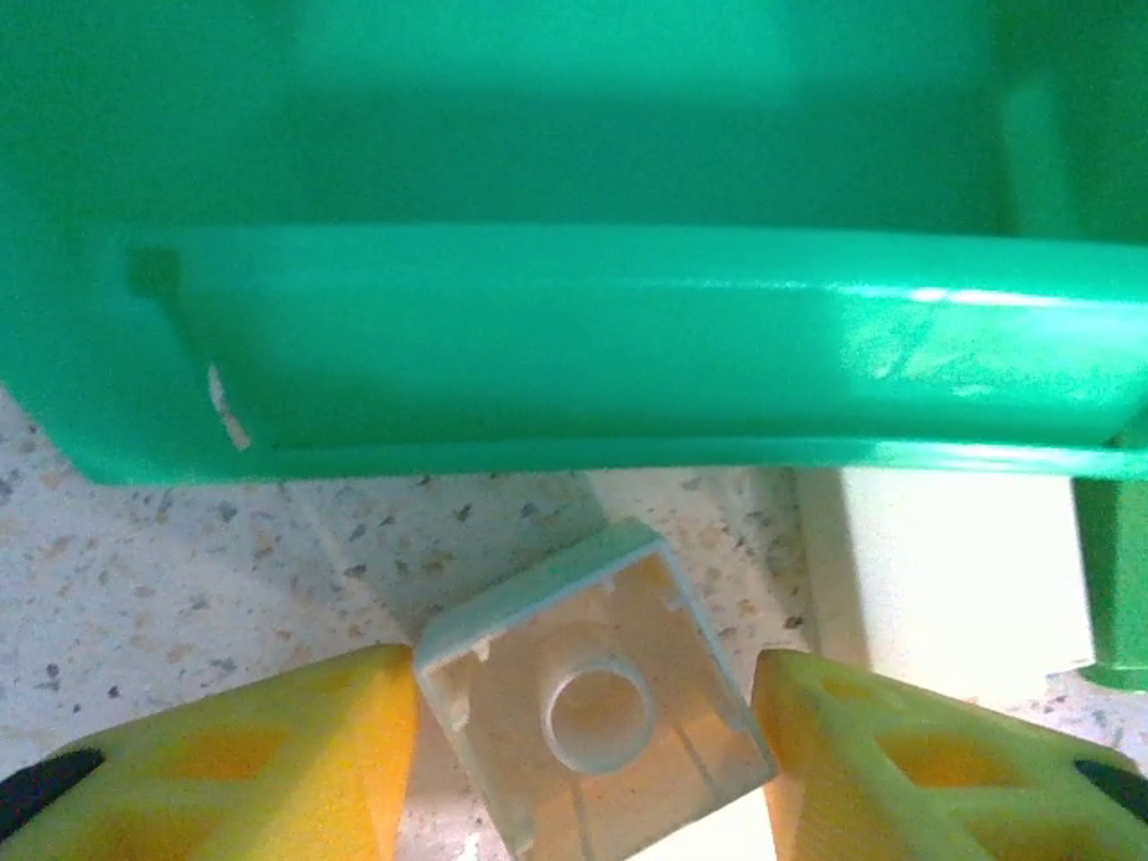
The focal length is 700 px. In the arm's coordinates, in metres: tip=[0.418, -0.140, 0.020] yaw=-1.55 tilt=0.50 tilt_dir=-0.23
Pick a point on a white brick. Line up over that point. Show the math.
White brick: pixel (601, 700)
Where the gripper would land: (583, 686)
Error right in the picture ≈ 0.000 m
Error up in the picture ≈ 0.003 m
Picture right, in the arm's axes = (cos(yaw), sin(yaw)) = (cos(-1.55), sin(-1.55)) = (0.021, -1.000)
Picture up, in the arm's axes = (-sin(yaw), cos(yaw)) = (1.000, 0.021)
Move = error right × picture right + error up × picture up = 0.000 × (0.021, -1.000) + 0.003 × (1.000, 0.021) = (0.003, 0.000) m
Target = tip + move = (0.418, -0.140) + (0.003, 0.000) = (0.421, -0.140) m
Distance to move = √(0.003² + 0.000²) = 0.003 m
Already lined up (within 0.02 m)? 0.003 < 0.02, so yes
